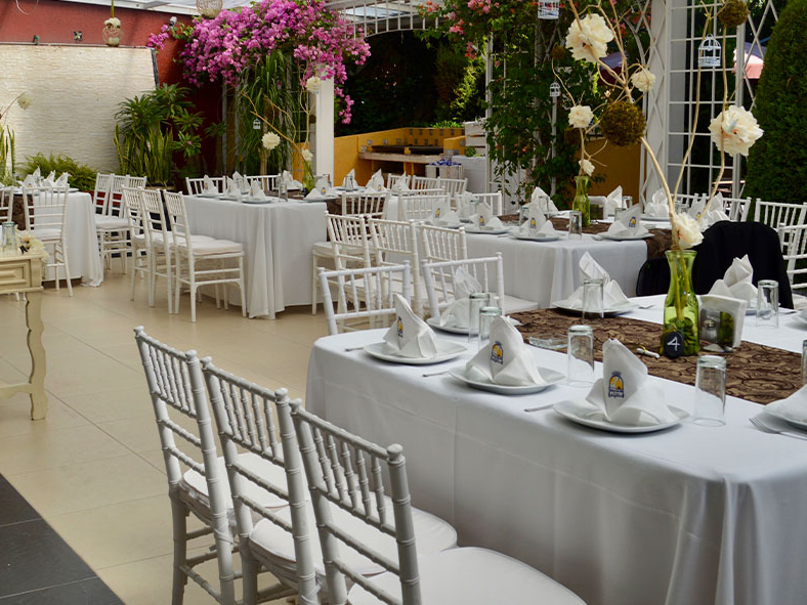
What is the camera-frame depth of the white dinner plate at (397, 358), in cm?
298.0
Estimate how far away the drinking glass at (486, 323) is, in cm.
296.5
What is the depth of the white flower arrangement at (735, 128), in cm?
273.6
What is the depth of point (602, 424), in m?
2.275
